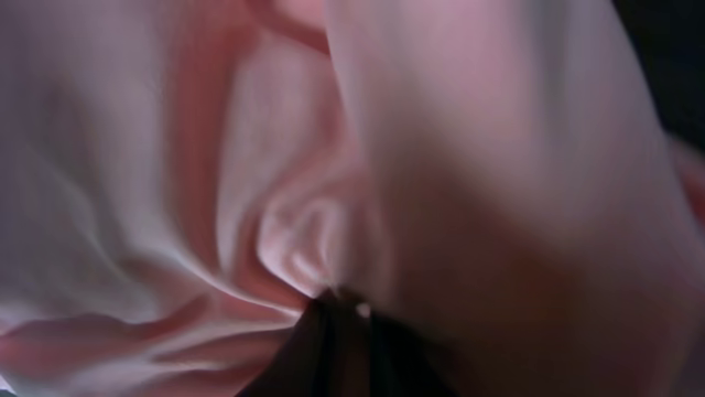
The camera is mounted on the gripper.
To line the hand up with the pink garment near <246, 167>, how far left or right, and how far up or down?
1.0 inches to the left; 1.6 inches up
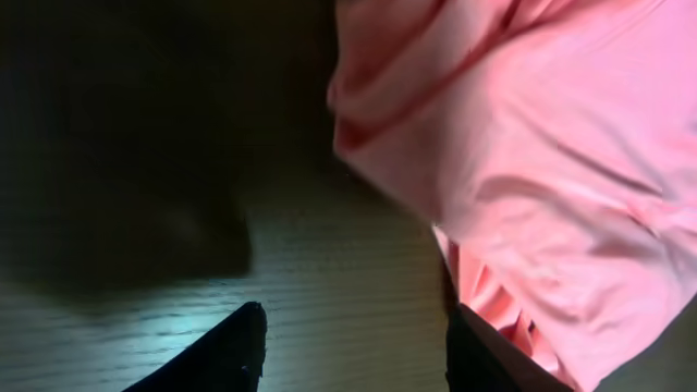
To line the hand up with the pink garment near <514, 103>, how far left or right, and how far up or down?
2.5 inches to the right; 1.8 inches up
